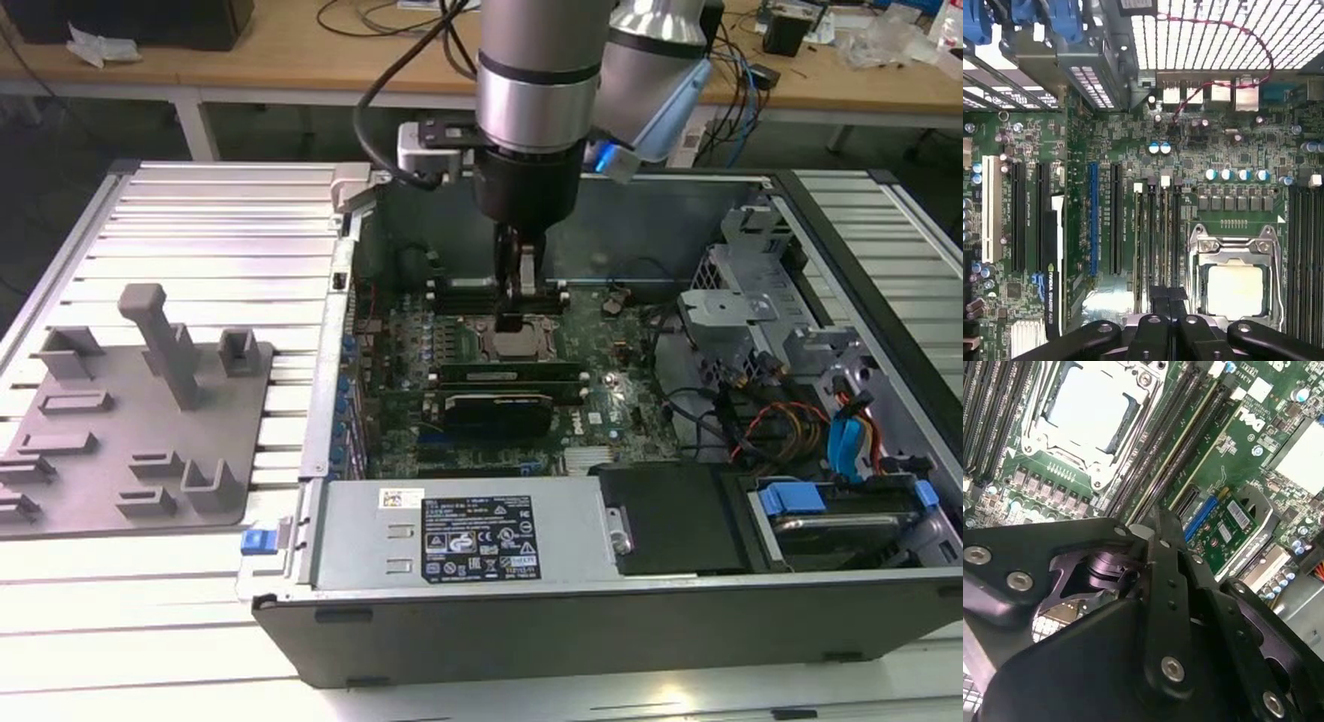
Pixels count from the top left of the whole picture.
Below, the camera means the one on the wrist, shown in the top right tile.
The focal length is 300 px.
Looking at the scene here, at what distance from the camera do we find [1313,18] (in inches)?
5.49

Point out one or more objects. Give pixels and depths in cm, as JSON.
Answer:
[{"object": "processor", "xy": [1234, 289], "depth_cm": 23.4}]

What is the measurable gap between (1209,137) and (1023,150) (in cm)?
15.5

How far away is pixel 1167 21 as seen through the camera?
5.62 inches

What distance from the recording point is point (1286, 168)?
0.238 meters

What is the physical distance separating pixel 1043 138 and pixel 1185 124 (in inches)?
4.64

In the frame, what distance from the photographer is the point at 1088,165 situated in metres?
0.228

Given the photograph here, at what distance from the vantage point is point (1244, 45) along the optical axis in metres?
0.168

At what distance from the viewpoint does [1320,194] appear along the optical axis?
0.765 ft

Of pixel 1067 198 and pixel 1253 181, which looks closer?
pixel 1067 198

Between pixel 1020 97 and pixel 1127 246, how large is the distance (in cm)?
14.0

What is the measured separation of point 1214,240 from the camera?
0.781ft

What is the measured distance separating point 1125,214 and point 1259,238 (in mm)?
110

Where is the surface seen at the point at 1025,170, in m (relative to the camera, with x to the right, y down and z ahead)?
(-0.099, -0.008, 0.250)

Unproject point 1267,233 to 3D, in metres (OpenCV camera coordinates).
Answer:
(0.100, 0.042, 0.239)

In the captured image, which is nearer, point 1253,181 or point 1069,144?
point 1069,144

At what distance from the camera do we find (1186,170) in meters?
0.244

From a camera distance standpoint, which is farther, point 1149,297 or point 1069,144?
point 1149,297
